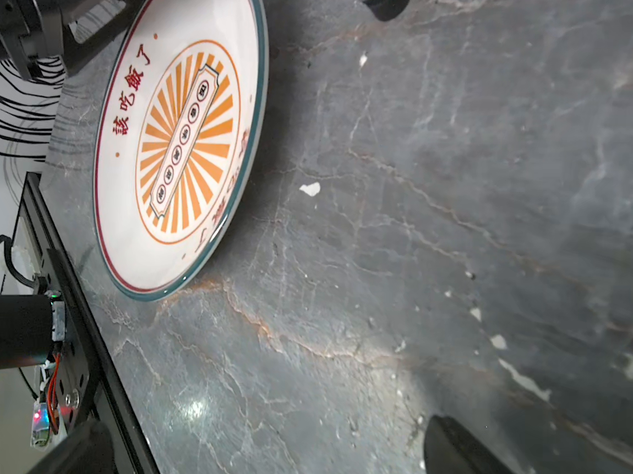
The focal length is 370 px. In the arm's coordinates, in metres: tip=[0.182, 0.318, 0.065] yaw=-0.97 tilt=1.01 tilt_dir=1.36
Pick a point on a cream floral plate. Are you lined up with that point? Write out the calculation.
Cream floral plate: pixel (188, 82)
Where the gripper would land if lowered straight down: (377, 398)
Offset right in the picture ≈ -0.117 m
Offset up in the picture ≈ 0.163 m
Picture right, in the arm's axes = (cos(yaw), sin(yaw)) = (cos(-0.97), sin(-0.97)) = (0.565, -0.825)
Picture up, in the arm's axes = (-sin(yaw), cos(yaw)) = (0.825, 0.565)
Move = offset right * picture right + offset up * picture up = -0.117 * (0.565, -0.825) + 0.163 * (0.825, 0.565) = (0.068, 0.189) m
Target = tip + move = (0.182, 0.318) + (0.068, 0.189) = (0.250, 0.507) m
Distance to move = sqrt(0.068^2 + 0.189^2) = 0.201 m
Lined up (within 0.02 m)? 0.201 >= 0.02, so no
